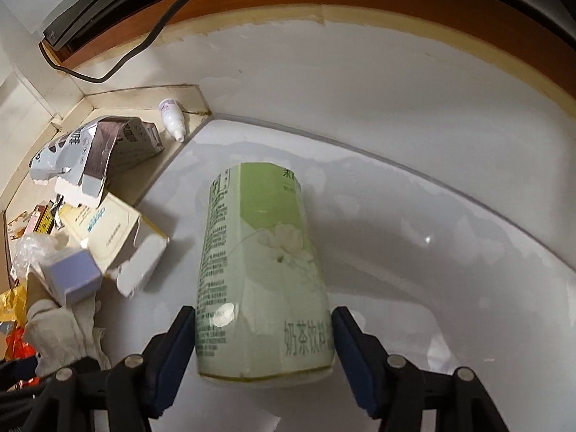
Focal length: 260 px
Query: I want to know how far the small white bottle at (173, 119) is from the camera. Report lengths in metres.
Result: 0.242 metres
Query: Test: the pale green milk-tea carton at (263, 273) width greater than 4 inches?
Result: No
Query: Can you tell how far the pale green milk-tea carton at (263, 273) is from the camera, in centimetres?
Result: 10.0 centimetres
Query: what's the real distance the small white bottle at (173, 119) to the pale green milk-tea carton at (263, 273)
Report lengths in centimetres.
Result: 22.6 centimetres
